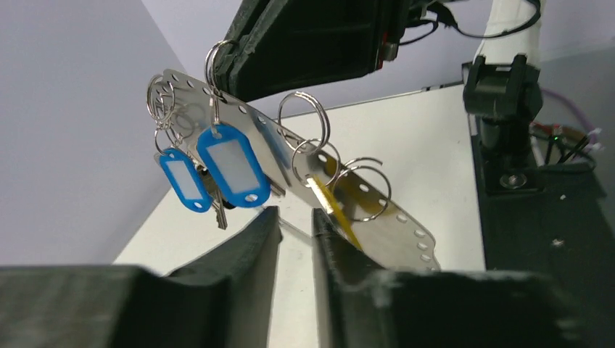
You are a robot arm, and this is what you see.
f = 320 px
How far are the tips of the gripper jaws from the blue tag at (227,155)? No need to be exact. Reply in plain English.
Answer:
Close to 4 cm.
